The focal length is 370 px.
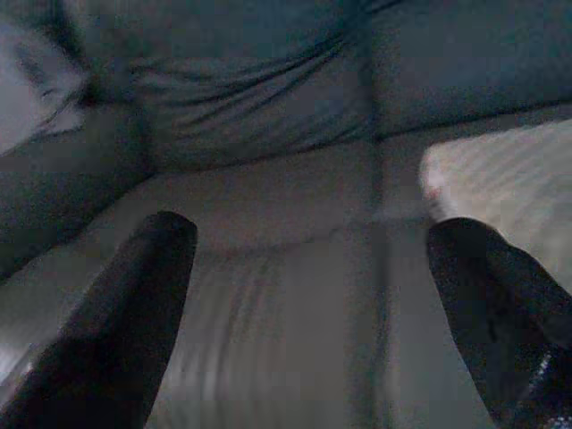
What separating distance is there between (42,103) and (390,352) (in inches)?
32.85

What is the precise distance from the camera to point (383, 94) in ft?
2.240

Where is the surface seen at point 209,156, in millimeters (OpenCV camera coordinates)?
(-166, -119, 770)

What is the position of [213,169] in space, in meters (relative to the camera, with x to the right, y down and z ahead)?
(-0.154, -0.090, 0.747)

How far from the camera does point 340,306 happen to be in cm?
34.2

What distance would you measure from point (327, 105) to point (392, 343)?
1.648 ft

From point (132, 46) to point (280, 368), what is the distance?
73.8 cm

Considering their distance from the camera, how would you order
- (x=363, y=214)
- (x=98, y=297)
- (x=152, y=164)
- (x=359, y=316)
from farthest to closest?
(x=152, y=164) → (x=363, y=214) → (x=359, y=316) → (x=98, y=297)

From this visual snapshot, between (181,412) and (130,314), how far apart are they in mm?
357

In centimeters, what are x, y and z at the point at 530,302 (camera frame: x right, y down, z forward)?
(4.2, 1.5, 6.3)

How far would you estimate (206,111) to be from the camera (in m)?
0.742

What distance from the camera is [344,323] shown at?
33.0 cm

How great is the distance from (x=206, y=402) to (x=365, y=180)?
35.3 centimetres

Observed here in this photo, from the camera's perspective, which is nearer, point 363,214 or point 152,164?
point 363,214

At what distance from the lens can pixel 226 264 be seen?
44.3 cm

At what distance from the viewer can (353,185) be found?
536 mm

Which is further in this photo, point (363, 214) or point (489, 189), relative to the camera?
point (363, 214)

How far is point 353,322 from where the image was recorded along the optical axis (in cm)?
32.8

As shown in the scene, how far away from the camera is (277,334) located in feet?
1.128

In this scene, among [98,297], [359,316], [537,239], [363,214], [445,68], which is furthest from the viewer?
[445,68]

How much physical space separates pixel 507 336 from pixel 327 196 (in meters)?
0.465

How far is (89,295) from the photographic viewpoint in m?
0.067

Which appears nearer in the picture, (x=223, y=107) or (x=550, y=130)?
(x=550, y=130)
